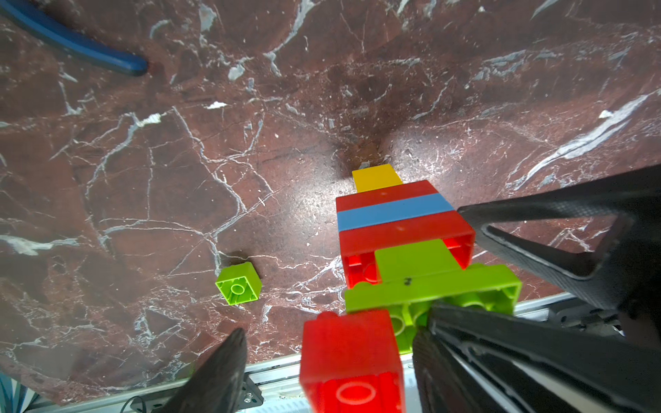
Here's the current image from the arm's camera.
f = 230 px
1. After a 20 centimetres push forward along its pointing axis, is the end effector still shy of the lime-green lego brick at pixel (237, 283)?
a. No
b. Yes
a
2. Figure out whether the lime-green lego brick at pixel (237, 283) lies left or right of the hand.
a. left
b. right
a
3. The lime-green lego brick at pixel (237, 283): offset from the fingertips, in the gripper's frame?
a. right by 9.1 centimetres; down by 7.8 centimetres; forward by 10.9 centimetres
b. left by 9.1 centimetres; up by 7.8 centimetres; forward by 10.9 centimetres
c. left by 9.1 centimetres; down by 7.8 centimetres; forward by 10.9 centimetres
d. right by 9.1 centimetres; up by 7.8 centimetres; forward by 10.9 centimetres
c
